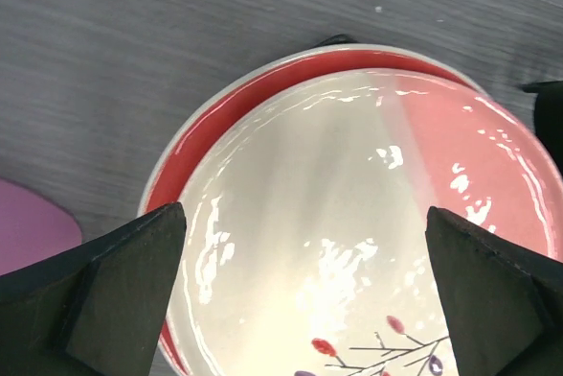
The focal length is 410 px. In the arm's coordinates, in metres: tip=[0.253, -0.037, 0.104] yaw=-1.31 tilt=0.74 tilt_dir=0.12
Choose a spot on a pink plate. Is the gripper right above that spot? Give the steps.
Pink plate: at (365, 220)
Spot straight below the gripper: (290, 189)
Error right in the picture: about 0.037 m
Error up in the picture: about -0.017 m
Picture right, in the arm's axes = (cos(yaw), sin(yaw)) = (cos(-1.31), sin(-1.31)) = (0.258, -0.966)
Picture up, in the arm's axes = (-sin(yaw), cos(yaw)) = (0.966, 0.258)
Move = error right * picture right + error up * picture up = 0.037 * (0.258, -0.966) + (-0.017) * (0.966, 0.258) = (-0.007, -0.040) m
Target = tip + move = (0.253, -0.037) + (-0.007, -0.040) = (0.246, -0.077) m
Length of the move = sqrt((-0.007)^2 + (-0.040)^2) = 0.041 m
Lined up (within 0.02 m)? 0.041 >= 0.02, so no
